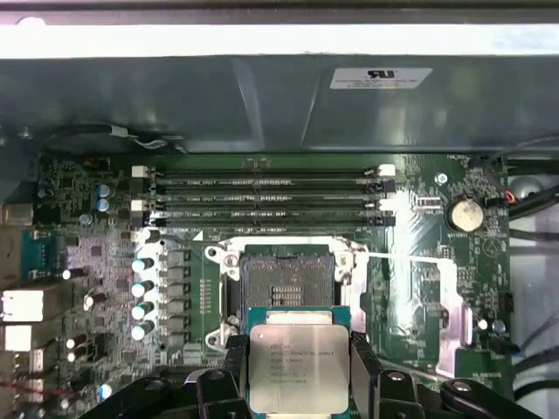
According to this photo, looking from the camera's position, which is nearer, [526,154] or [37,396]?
[37,396]

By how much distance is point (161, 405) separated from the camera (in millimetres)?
99

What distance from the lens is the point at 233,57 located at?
0.075 meters

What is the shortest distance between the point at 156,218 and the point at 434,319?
0.610 feet

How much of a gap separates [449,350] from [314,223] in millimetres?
100

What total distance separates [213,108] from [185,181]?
85 millimetres

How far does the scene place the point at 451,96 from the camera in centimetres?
12.8

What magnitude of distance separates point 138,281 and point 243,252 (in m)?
0.069

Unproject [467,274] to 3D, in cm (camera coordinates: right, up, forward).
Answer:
(12.2, -3.9, 22.0)

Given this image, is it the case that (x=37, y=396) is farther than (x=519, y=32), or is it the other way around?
(x=37, y=396)

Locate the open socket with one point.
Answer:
(286, 278)

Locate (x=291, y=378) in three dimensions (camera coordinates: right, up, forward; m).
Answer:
(0.006, -0.071, 0.147)

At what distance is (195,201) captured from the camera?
22.0 centimetres

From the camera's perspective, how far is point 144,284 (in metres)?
0.214

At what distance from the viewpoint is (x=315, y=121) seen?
16.2cm

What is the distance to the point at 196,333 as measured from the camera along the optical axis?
0.219m

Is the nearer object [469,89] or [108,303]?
[469,89]

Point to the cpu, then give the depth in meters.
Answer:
(297, 367), 0.147 meters

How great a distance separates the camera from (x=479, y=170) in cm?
22.2
